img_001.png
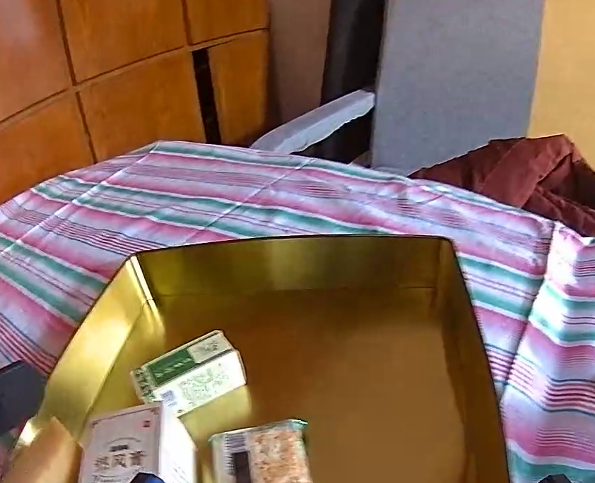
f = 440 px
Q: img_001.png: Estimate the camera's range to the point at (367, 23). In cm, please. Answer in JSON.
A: {"result_cm": 106.6}
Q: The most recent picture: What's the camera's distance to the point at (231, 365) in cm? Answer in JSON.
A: {"result_cm": 28.0}
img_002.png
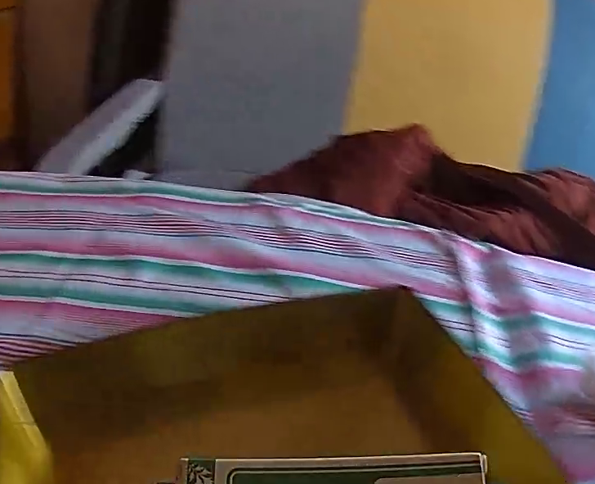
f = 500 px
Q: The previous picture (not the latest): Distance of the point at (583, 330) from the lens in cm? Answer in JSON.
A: {"result_cm": 29.4}
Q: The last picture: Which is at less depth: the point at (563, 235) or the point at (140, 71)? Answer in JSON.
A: {"result": "point at (563, 235)"}
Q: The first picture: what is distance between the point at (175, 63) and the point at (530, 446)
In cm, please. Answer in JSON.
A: {"result_cm": 119.1}
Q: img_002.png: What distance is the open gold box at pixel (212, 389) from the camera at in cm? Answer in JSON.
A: {"result_cm": 31.2}
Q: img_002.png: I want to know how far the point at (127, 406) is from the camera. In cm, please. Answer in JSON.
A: {"result_cm": 29.4}
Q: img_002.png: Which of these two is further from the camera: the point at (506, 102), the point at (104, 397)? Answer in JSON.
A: {"result": "point at (506, 102)"}
